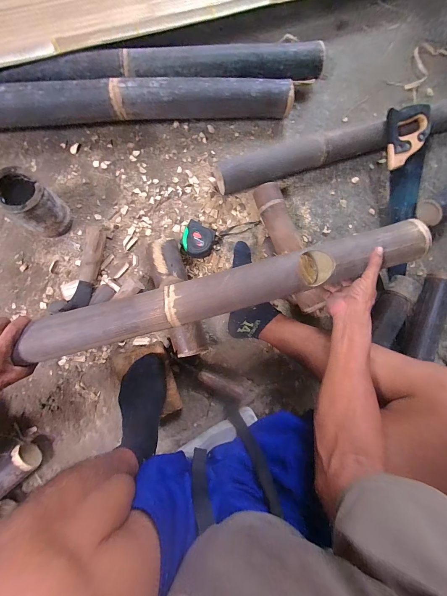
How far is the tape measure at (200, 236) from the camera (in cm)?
65.5
